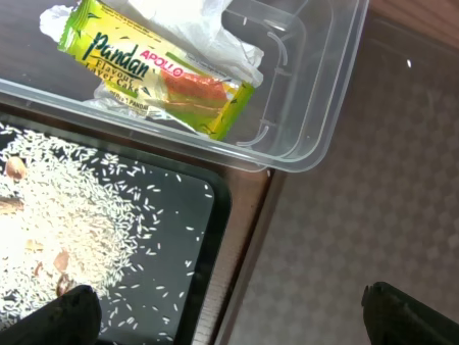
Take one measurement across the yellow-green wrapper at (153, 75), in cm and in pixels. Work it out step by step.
True size ≈ 13.2 cm
Endpoints: (66, 28), (234, 120)
Size in pixels = √((234 − 66)² + (120 − 28)²) = 192 px
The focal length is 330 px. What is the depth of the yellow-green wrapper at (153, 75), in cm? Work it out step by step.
Depth = focal length × true size / size in pixels = 330 × 13.2 / 192 = 22.7 cm
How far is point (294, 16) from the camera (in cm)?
28.4
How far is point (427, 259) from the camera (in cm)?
31.8
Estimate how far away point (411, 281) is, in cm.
31.7
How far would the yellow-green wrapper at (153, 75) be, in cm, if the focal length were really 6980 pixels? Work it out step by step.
Depth = focal length × true size / size in pixels = 6980 × 13.2 / 192 = 479.9 cm
